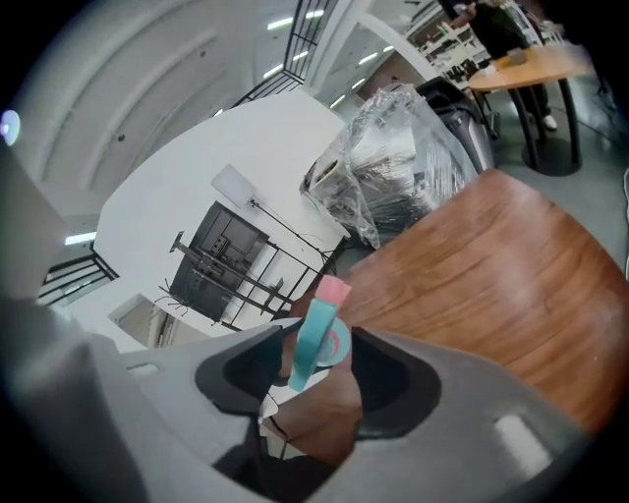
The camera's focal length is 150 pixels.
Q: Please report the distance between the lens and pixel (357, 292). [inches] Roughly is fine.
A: 18 inches
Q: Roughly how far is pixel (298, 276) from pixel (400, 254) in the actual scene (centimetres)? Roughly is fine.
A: 148 centimetres
